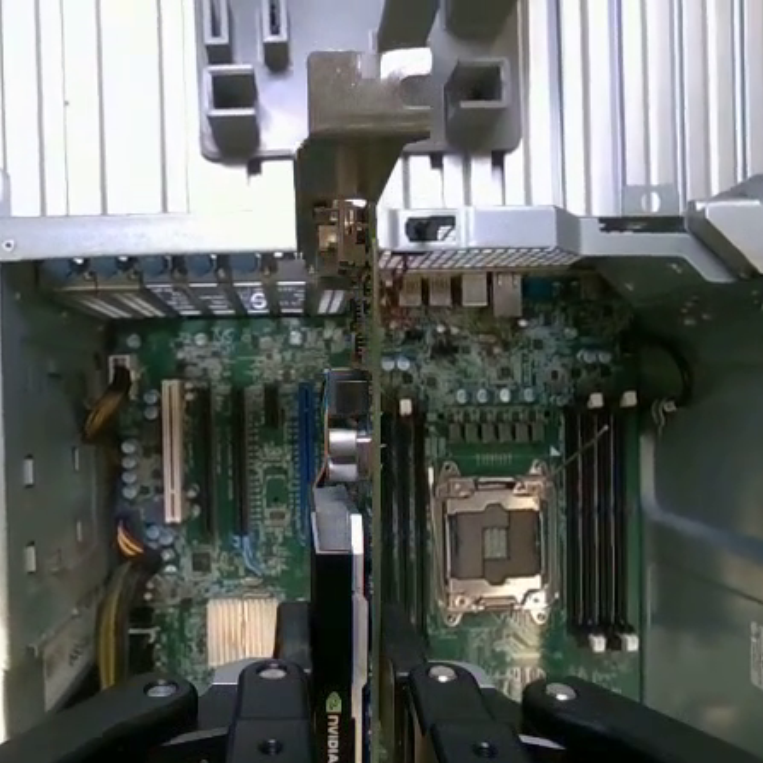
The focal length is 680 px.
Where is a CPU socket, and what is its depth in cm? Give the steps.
Pixel: (492, 521)
Endpoints: (493, 477), (493, 608)
Apparent size = 608 − 477 = 131 px
Physical size ≈ 8.1 cm
Distance = focal length × physical size / apparent size = 680 × 8.1 / 131 = 42.0 cm
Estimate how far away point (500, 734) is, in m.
0.096
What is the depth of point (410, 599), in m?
0.416
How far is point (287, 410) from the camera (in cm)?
41.5
